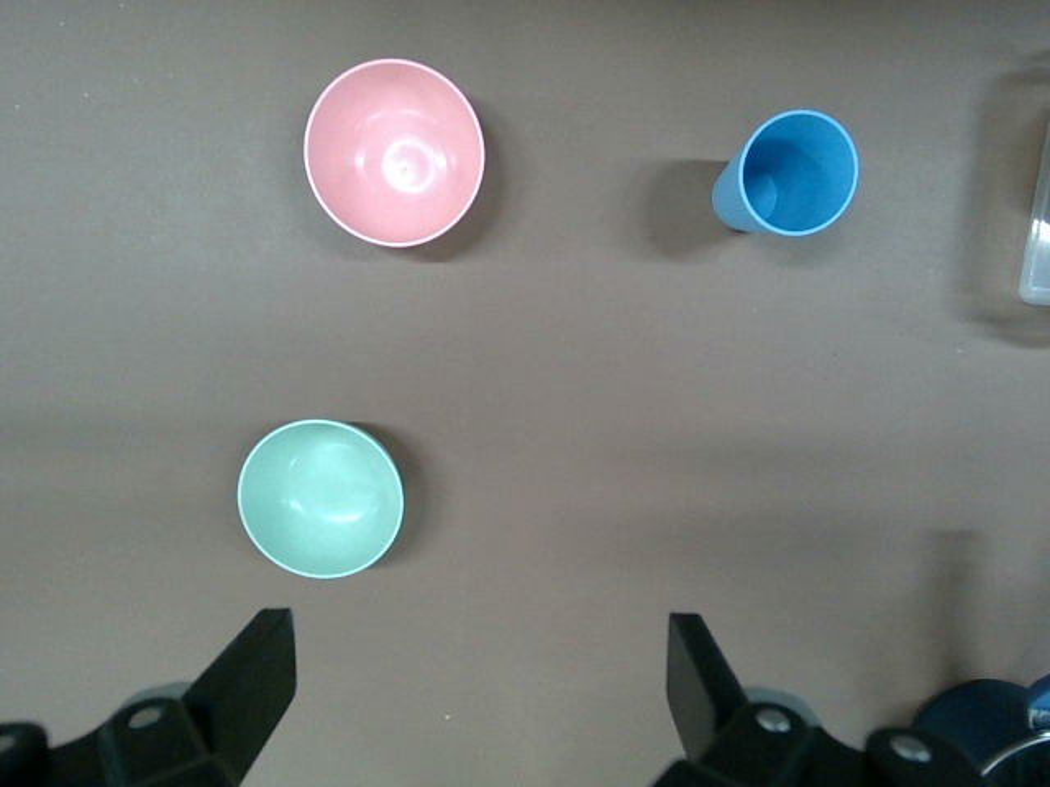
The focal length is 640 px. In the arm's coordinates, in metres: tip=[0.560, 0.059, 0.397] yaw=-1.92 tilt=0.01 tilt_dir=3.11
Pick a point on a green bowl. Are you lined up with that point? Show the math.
Green bowl: at (319, 487)
Spot straight below the gripper: (510, 405)
Gap right in the picture: about -0.173 m
Gap up in the picture: about -0.071 m
Picture right, in the arm's axes = (cos(yaw), sin(yaw)) = (cos(-1.92), sin(-1.92)) = (-0.342, -0.940)
Picture up, in the arm's axes = (-sin(yaw), cos(yaw)) = (0.940, -0.342)
Move = gap right * picture right + gap up * picture up = -0.173 * (-0.342, -0.940) + (-0.071) * (0.940, -0.342) = (-0.008, 0.187) m
Goal = tip + move = (0.560, 0.059) + (-0.008, 0.187) = (0.552, 0.246) m
Distance to move = sqrt((-0.008)^2 + 0.187^2) = 0.187 m
Lined up (within 0.02 m)? 0.187 >= 0.02, so no
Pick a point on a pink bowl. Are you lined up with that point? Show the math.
Pink bowl: at (396, 143)
Spot straight below the gripper: (510, 405)
Gap right in the picture: about -0.090 m
Gap up in the picture: about 0.220 m
Picture right, in the arm's axes = (cos(yaw), sin(yaw)) = (cos(-1.92), sin(-1.92)) = (-0.342, -0.940)
Picture up, in the arm's axes = (-sin(yaw), cos(yaw)) = (0.940, -0.342)
Move = gap right * picture right + gap up * picture up = -0.090 * (-0.342, -0.940) + 0.220 * (0.940, -0.342) = (0.238, 0.009) m
Goal = tip + move = (0.560, 0.059) + (0.238, 0.009) = (0.798, 0.068) m
Distance to move = sqrt(0.238^2 + 0.009^2) = 0.238 m
Lined up (within 0.02 m)? 0.238 >= 0.02, so no
